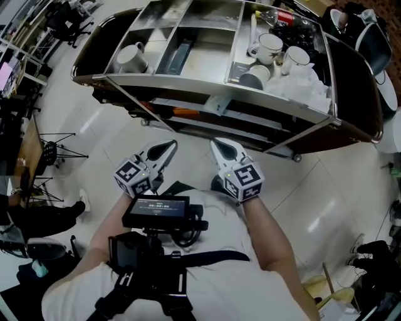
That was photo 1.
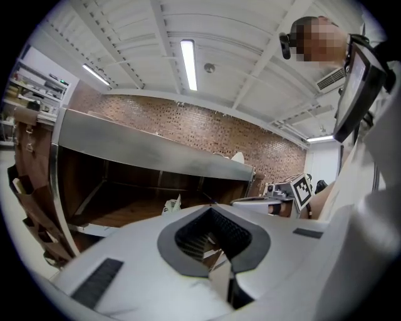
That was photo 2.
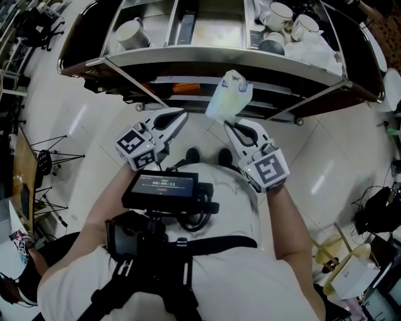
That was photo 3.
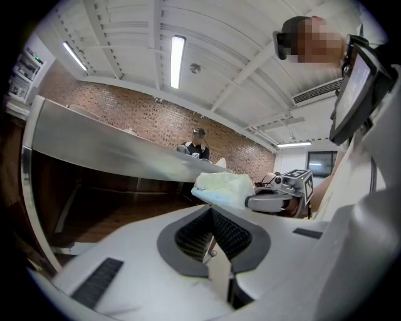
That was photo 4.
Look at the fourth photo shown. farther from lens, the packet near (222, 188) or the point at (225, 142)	the point at (225, 142)
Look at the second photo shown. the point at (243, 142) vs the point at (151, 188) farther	the point at (243, 142)
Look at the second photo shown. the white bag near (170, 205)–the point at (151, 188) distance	1.0ft
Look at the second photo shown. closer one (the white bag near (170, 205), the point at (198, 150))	the point at (198, 150)
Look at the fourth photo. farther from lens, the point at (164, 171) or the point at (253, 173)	the point at (253, 173)
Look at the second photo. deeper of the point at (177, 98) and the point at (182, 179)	the point at (177, 98)
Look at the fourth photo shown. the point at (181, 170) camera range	0.8ft
